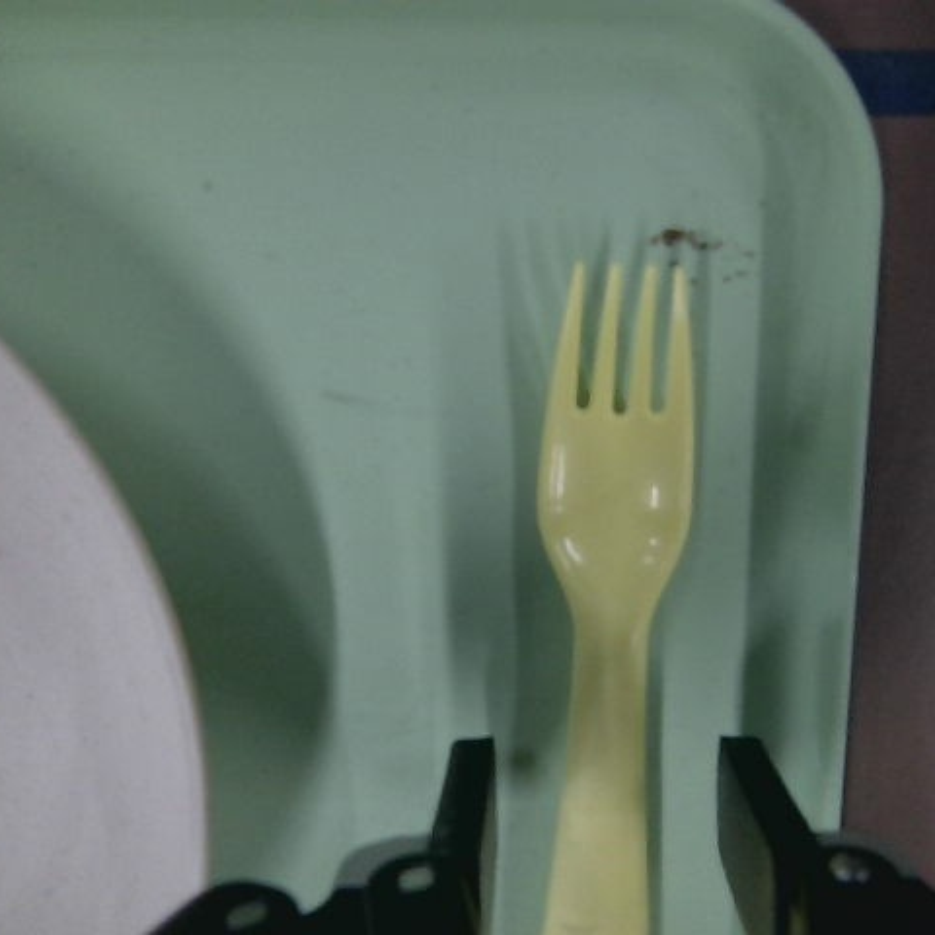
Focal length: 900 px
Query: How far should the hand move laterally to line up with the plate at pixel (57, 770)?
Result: Looks like 9.4 centimeters left.
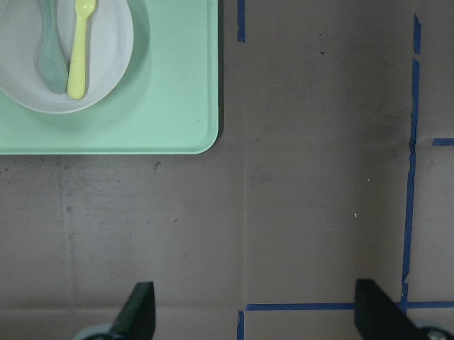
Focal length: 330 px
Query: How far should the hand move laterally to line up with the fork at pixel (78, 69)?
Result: Looks like 20.7 centimeters left.
